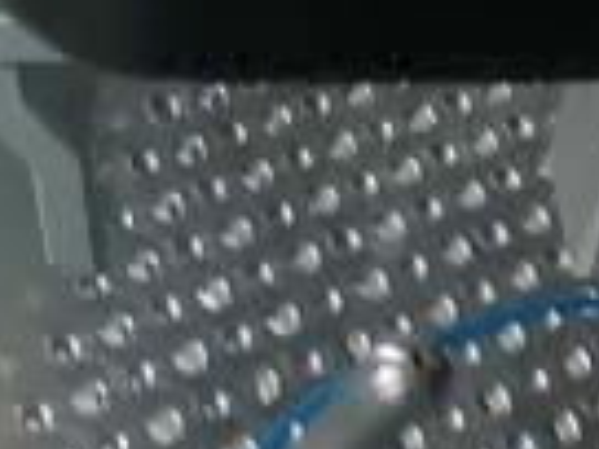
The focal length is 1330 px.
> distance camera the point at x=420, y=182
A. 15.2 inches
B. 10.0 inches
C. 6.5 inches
A
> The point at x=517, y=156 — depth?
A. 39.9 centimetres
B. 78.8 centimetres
A
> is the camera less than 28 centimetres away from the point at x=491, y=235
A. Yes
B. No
B
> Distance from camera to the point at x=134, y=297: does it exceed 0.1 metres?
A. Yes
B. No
A
